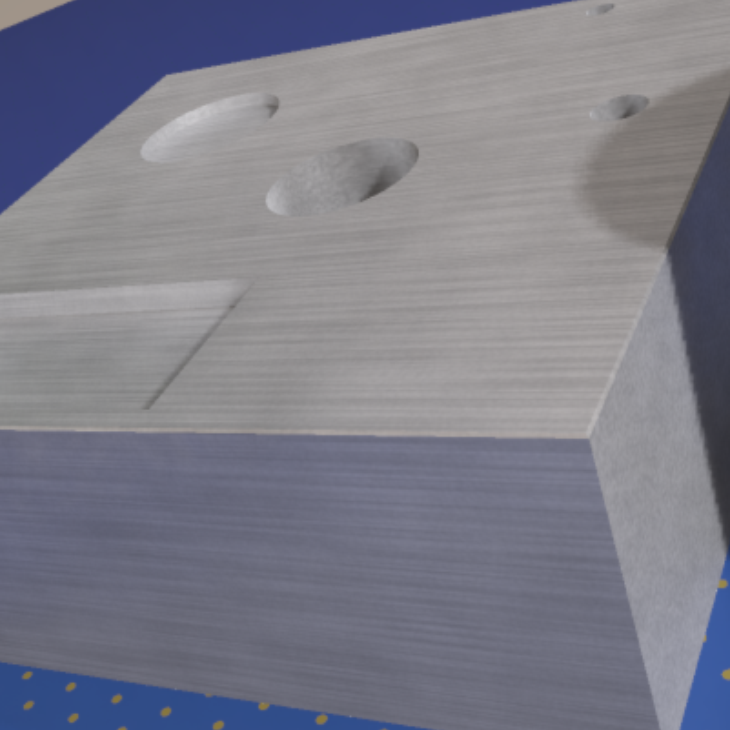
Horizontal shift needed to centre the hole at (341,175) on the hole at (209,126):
0.069 metres
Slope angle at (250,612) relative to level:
90 degrees
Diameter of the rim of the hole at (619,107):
0.011 metres
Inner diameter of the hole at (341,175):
0.034 metres
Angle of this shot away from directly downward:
60 degrees
